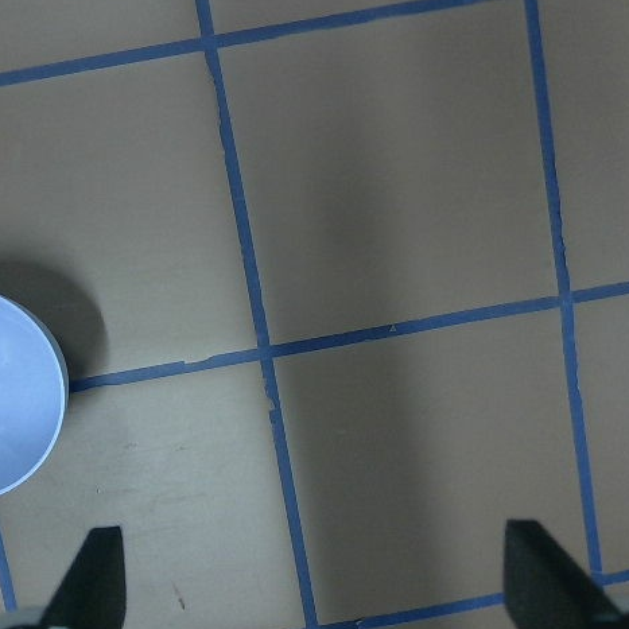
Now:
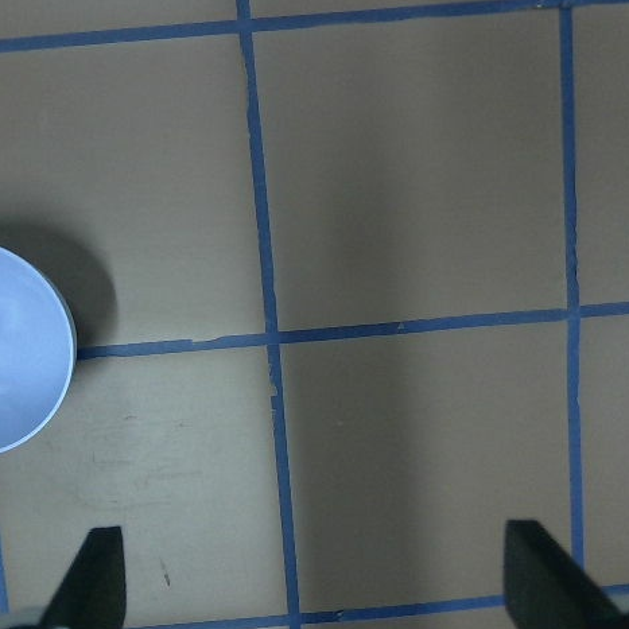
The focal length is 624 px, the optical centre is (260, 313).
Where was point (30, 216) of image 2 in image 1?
[11, 252]
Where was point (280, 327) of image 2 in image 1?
[272, 341]
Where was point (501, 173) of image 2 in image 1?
[480, 166]
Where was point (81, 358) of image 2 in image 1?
[75, 391]
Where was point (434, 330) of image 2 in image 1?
[427, 330]
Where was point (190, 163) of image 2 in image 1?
[167, 185]
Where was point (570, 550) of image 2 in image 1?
[580, 542]
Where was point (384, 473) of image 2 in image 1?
[390, 478]
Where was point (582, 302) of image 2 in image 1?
[573, 287]
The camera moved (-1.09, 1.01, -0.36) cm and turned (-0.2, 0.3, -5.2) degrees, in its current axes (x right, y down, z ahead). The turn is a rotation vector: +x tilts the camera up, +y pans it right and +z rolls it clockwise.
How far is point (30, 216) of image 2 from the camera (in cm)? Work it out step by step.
In image 1: (11, 252)
Lens distortion: small
Corrected for the turn = (11, 252) rotated by (0.2, -0.3, 5.2) degrees = (14, 227)
Shift in x = 14 − 30 = -16 px
Pixels from centre = 14 − 260 = -246 px
Depth = (focal length × move right − pixels from centre × move ahead) ÷ shift = (624 × (-1.09) − (-246) × (-0.36)) ÷ (-16) = (-680.16 − 88.56) ÷ (-16) = -768.72 ÷ (-16) = 48.0 cm
